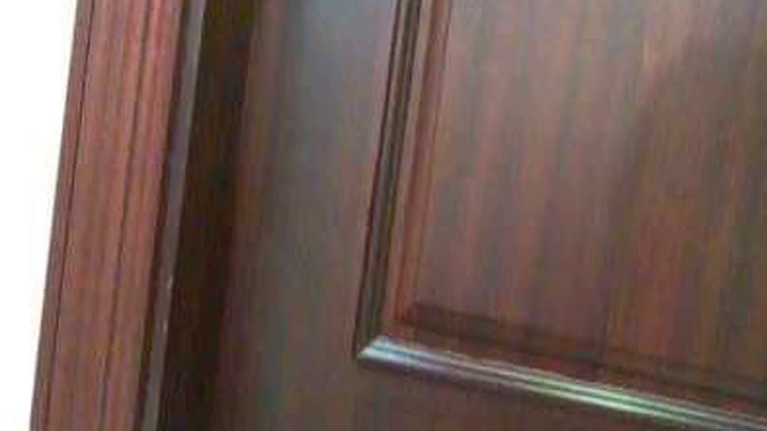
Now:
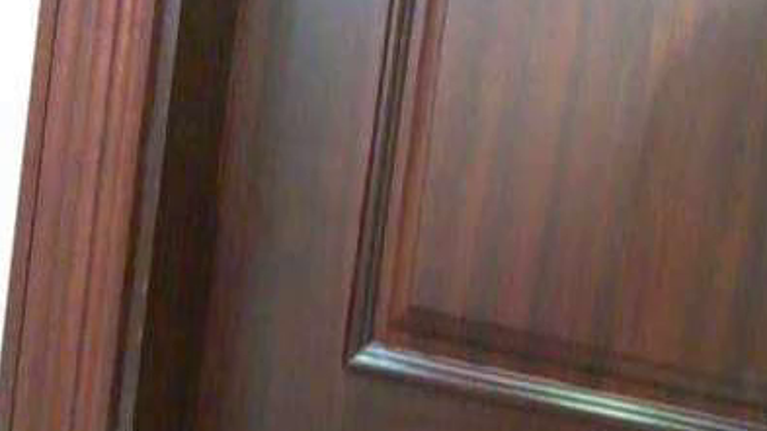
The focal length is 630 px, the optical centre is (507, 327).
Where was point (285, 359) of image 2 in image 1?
[297, 352]
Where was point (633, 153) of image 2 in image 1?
[627, 156]
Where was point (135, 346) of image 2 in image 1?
[160, 339]
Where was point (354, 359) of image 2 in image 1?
[362, 353]
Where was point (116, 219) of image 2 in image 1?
[142, 221]
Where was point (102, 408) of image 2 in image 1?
[130, 397]
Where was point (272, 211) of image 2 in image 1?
[284, 212]
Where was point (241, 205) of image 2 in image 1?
[255, 206]
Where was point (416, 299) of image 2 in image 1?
[421, 295]
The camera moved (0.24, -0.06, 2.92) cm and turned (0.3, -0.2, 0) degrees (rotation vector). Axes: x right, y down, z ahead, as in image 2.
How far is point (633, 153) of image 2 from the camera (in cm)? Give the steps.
Same point in image 1: (627, 156)
Lens distortion: small, but non-square pixels can throw off triangulation
Depth ≈ 53.8 cm
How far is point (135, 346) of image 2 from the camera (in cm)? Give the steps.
Same point in image 1: (160, 339)
Lens distortion: small
With the camera's turn undone = (160, 339) rotated by (-0.3, 0.2, 0) degrees = (163, 342)
Disparity in x = 163 - 135 = 28 px
Pixels from centre = 163 - 507 = -344 px
Depth = (focal length × move right - pixels from centre × move ahead) / disparity = (630 × 0.24 - (-344) × 2.92) / 28 = (151.2 - (-1004.48)) / 28 = 1155.68 / 28 = 41.3 cm
